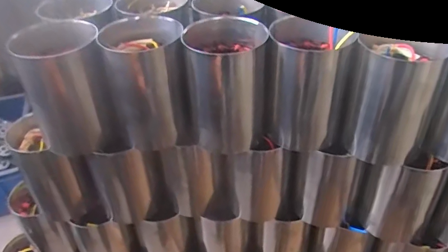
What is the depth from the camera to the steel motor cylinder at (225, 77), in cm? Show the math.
Edges: (225, 16), (225, 153)
Real span parallel to the image plane: about 16.3 cm
Span in the image = 153 - 16 = 137 px
Focal length: about 400 px
Depth = focal length * real span / span in the image = 400 * 16.3 / 137 = 47.6 cm
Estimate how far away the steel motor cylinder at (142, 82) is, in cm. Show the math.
Edges: (138, 16), (148, 150)
Real span parallel to the image plane: about 15.9 cm
Span in the image = sqrt((148 - 138)^2 + (150 - 16)^2) = 134 px
Depth = focal length * real span / span in the image = 400 * 15.9 / 134 = 47.5 cm
